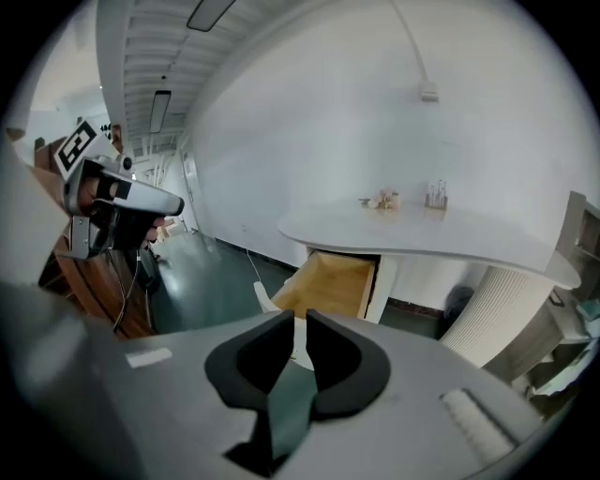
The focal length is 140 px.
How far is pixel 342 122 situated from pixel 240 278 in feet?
5.345

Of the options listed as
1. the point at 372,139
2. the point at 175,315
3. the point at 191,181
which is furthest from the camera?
the point at 191,181

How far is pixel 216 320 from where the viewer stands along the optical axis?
0.994 metres

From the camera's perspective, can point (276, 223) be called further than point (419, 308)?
Yes

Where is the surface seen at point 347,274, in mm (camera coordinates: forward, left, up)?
(507, -178, -130)

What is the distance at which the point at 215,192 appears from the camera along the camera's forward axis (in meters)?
1.859

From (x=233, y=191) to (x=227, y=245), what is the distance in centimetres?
109.3

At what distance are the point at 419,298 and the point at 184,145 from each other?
4217mm

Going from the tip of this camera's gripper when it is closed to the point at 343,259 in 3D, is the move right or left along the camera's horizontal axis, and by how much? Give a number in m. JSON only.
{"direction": "right", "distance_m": 0.166}

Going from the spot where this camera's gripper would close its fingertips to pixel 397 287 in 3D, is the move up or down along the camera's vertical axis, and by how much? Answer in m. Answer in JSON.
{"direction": "down", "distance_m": 0.280}

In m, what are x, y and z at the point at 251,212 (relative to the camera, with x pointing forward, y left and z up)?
(1.478, 0.521, 0.296)

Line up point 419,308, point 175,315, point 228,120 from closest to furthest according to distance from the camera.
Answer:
point 419,308 < point 175,315 < point 228,120

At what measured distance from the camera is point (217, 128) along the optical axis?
131.7 cm

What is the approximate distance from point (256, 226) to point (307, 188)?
2.604 ft

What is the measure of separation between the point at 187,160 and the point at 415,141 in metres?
3.469

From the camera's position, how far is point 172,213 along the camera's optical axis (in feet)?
0.412

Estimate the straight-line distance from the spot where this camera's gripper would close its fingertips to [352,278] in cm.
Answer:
43.9

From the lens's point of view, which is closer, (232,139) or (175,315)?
(175,315)

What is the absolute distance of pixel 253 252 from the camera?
1793 mm

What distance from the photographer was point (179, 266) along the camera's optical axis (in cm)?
184.2

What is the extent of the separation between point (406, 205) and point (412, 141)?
336mm

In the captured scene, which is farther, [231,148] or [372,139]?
[231,148]

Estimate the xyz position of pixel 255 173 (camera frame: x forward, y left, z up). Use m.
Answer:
(1.223, 0.413, 0.615)

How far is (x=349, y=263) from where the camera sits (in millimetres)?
493

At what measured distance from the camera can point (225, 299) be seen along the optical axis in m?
1.200

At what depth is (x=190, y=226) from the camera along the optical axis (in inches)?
143.86

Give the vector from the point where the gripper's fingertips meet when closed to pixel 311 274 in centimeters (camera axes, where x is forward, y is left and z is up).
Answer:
(40.3, -5.1, -7.4)
